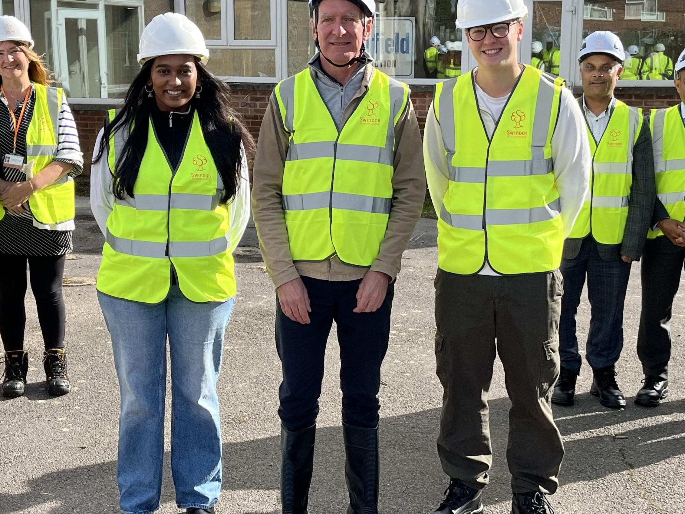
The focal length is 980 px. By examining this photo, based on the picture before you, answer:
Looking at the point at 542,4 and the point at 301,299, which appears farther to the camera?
the point at 542,4

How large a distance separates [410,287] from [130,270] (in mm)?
5030

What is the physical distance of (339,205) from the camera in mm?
3833

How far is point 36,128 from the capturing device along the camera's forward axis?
227 inches

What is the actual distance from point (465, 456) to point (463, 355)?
445 millimetres

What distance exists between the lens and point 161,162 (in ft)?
13.1

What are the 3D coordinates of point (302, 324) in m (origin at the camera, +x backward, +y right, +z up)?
(-3.91, -0.16, -0.27)

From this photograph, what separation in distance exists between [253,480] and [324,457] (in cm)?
43

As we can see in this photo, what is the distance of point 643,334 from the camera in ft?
19.5

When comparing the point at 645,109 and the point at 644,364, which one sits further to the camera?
the point at 645,109

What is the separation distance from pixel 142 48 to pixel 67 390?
8.95ft

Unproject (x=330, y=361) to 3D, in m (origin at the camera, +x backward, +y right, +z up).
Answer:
(-6.65, -0.08, -0.71)

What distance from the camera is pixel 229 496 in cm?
452

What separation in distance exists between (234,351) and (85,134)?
9.32 metres

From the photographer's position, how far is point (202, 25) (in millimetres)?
14077

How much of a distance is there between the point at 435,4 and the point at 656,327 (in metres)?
8.49

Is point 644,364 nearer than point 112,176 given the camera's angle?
No

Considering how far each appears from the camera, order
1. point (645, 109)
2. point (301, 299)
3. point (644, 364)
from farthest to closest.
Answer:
point (645, 109), point (644, 364), point (301, 299)

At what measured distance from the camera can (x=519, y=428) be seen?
4249 millimetres

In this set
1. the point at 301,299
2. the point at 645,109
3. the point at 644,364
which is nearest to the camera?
the point at 301,299

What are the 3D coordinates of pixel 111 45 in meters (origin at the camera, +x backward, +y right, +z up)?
(-15.48, -3.70, 3.38)

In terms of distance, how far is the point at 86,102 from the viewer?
50.1 ft

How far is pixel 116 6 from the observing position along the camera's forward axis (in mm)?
15309
